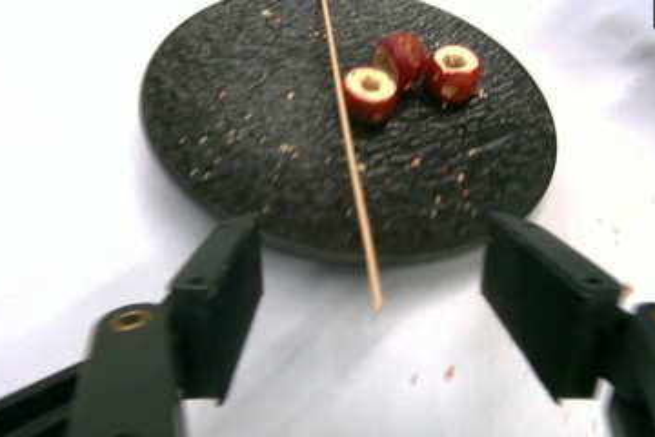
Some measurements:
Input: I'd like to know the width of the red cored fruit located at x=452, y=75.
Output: About 2.8 cm across.
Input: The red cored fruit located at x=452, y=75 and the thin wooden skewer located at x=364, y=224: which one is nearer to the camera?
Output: Looks like the thin wooden skewer.
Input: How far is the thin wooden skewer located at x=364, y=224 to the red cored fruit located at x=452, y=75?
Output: It's about 10.4 cm.
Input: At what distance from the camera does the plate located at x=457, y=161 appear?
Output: The depth is 19.5 cm.
